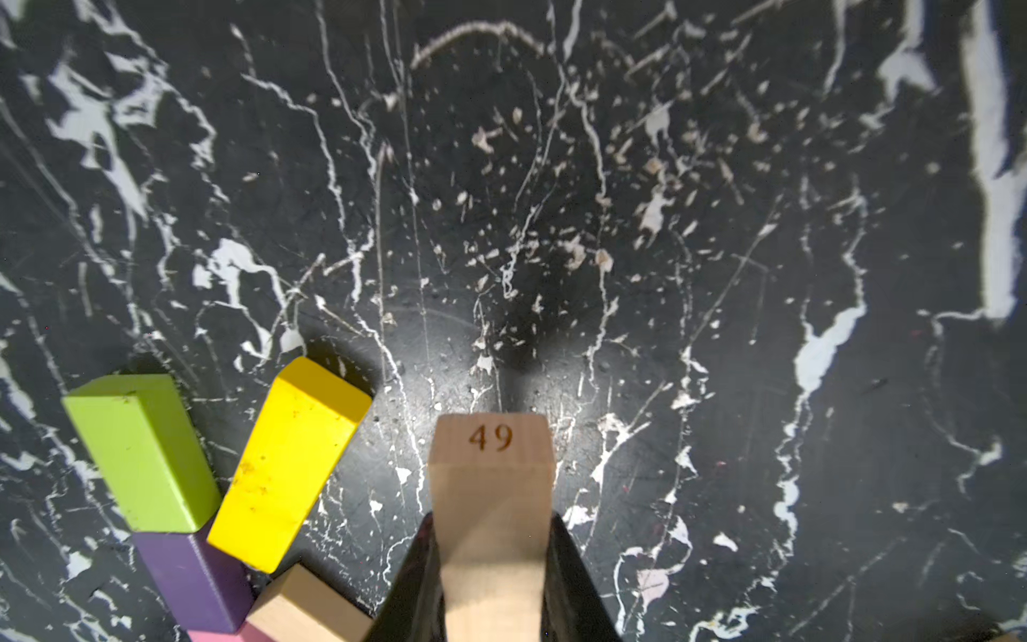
Tell me if the yellow block at (289, 460) is wider than 51 millimetres.
No.

Camera distance of the yellow block at (289, 460) (mm)?
127

